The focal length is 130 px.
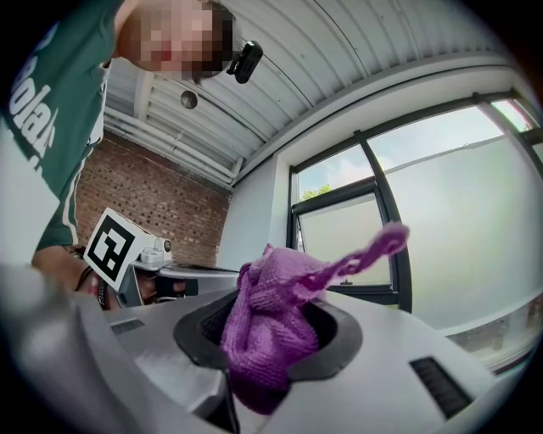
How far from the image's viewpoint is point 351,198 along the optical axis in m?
0.987

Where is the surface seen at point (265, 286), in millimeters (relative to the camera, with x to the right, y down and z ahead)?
(-4, 41, 74)

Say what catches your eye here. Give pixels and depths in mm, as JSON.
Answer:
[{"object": "cloth", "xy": [270, 326], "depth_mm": 63}]

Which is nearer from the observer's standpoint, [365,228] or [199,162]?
[365,228]

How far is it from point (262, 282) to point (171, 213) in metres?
1.944

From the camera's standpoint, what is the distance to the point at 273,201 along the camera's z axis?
4.120 feet

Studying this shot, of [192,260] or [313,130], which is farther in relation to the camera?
[192,260]

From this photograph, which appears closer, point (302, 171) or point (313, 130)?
point (313, 130)

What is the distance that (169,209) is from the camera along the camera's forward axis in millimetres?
1452

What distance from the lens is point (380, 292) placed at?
1.976ft

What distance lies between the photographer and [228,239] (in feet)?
5.529

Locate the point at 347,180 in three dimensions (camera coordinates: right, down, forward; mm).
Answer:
(720, -387, 1093)

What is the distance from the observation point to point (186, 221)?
5.224 feet

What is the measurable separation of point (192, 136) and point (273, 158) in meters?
1.257

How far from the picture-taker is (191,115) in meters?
1.198

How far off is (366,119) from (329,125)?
386 mm

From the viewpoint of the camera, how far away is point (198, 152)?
1523 mm

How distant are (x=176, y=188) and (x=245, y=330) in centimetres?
207.8
